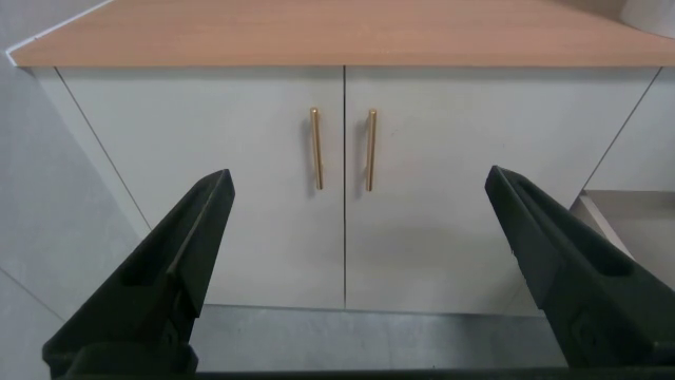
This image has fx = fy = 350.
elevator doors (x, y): no elevator doors in view
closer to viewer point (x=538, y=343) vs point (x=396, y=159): point (x=396, y=159)
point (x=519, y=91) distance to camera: 19 in
